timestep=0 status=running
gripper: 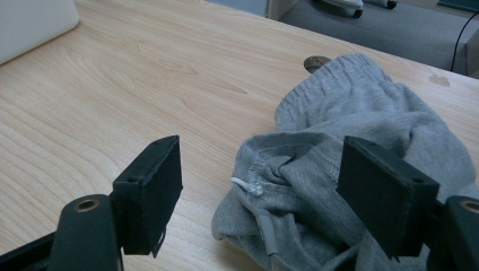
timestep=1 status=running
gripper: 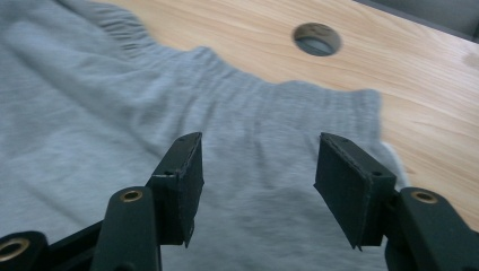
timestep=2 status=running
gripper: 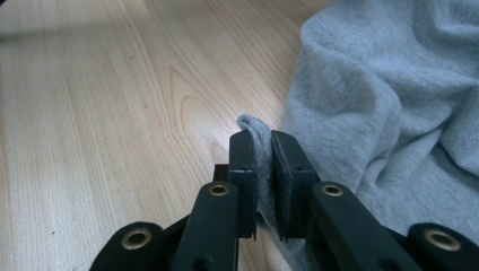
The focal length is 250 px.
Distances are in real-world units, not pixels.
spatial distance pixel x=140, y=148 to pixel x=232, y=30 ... 124 millimeters
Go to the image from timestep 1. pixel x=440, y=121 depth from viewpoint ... 202 millimeters
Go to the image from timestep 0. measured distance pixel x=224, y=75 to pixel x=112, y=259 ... 286 millimeters
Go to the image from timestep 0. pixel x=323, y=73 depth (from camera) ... 210 millimeters
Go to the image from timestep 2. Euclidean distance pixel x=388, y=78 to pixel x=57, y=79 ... 234 millimeters
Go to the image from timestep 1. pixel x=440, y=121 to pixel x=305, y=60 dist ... 124 millimeters
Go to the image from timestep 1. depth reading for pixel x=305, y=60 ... 230 millimeters
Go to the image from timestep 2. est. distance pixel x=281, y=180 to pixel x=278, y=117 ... 89 millimeters
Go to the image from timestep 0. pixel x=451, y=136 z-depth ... 118 millimeters
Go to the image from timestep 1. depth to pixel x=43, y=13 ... 205 millimeters
